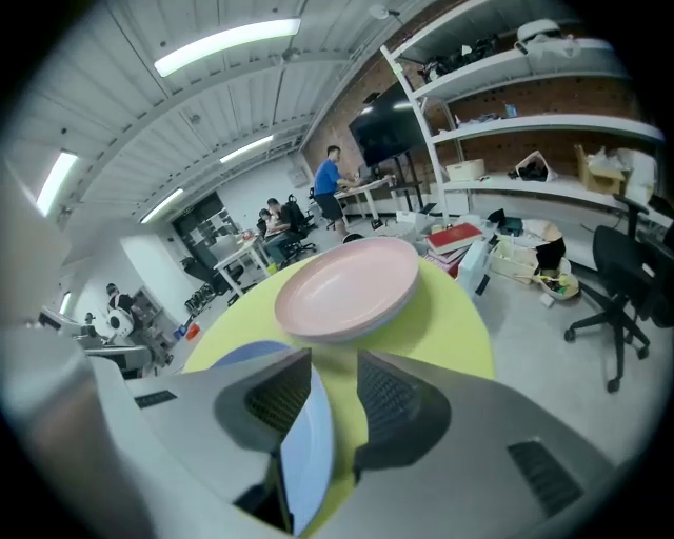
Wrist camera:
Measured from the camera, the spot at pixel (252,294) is 0.45m away.
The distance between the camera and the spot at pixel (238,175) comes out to 3.99m.
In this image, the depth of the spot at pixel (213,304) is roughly 3.08m.
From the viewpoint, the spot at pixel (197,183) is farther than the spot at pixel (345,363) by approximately 2.80m.
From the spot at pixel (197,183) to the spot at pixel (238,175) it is 1.37m.
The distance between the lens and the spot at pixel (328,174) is 2.03m.
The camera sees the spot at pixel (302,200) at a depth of 5.04m.
